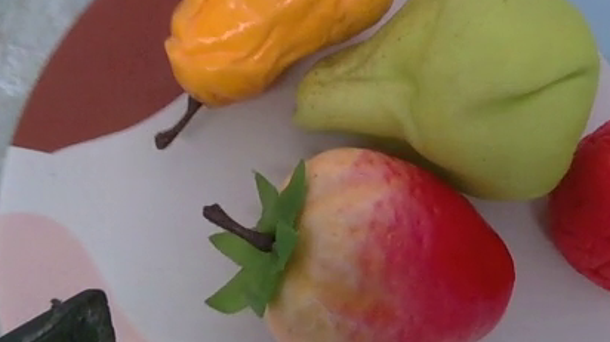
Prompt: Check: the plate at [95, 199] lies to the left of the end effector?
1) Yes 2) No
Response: 1) Yes

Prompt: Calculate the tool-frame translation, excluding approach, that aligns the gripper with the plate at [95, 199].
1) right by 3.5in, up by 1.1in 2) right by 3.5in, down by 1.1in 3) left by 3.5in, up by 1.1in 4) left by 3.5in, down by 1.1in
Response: 4) left by 3.5in, down by 1.1in

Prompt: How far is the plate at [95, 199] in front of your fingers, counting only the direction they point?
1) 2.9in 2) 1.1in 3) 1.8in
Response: 1) 2.9in

